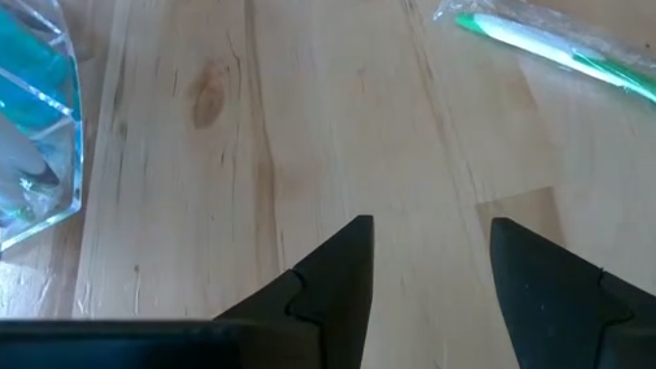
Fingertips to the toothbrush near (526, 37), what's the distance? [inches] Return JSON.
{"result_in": 4.7}
